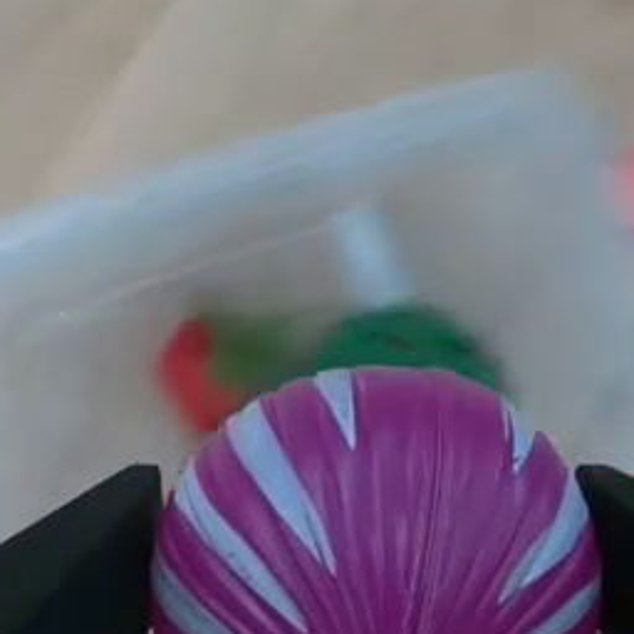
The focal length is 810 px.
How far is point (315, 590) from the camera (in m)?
0.083
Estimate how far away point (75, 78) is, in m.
0.236
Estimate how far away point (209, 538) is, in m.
0.087
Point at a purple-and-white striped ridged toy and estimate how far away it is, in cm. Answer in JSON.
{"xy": [377, 560], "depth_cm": 8.3}
